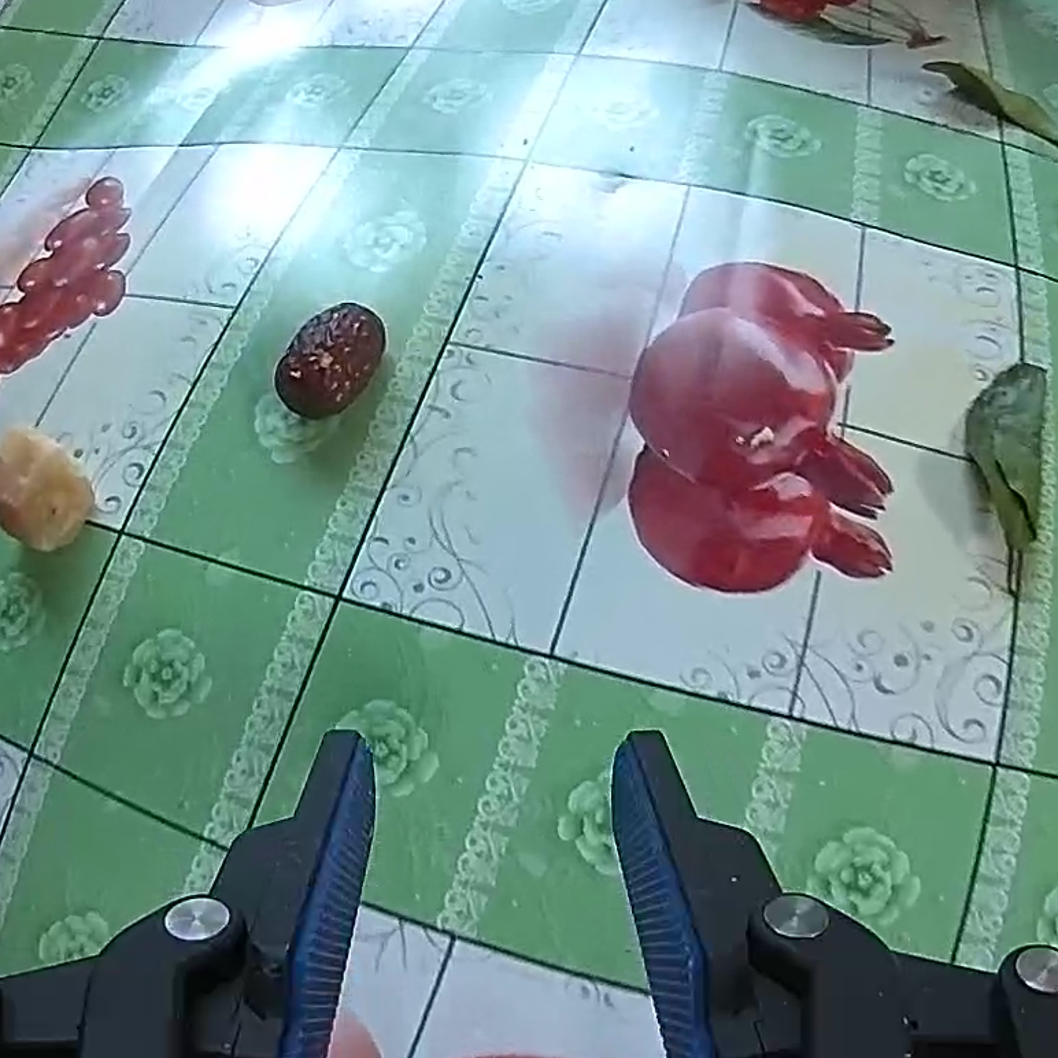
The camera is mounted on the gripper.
Measure the brown rough-skinned fruit for me, longest side. Report lengths in centimeters.
=> 3.0
Depth of the brown rough-skinned fruit from the viewer (centimeters)?
=> 18.7
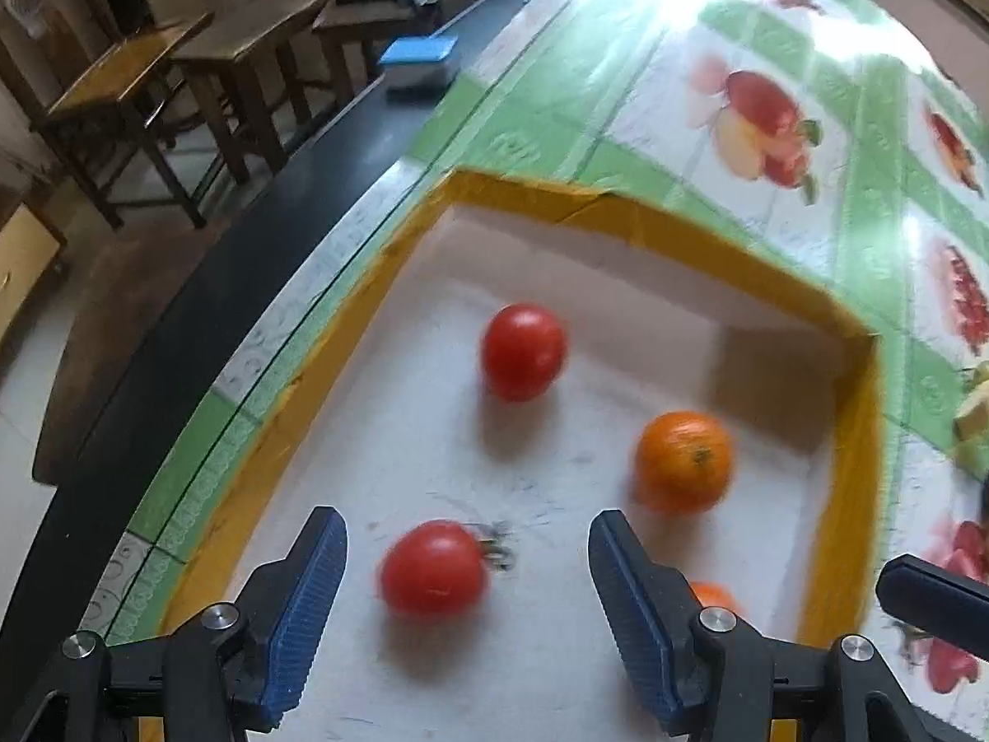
Depth of the red tomato @ 524,347 from the viewer (centimeters)?
=> 16.3
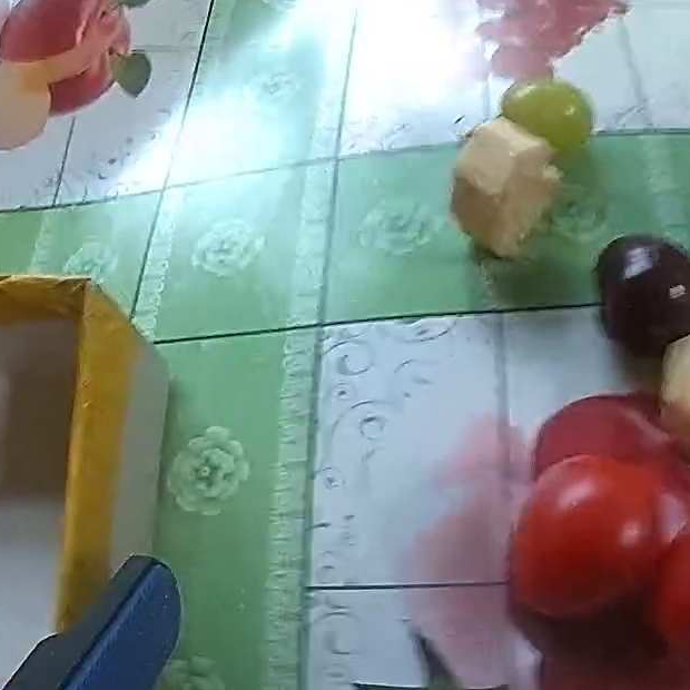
Depth of the red tomato @ 582,546 from the viewer (centimeters)?
=> 12.6
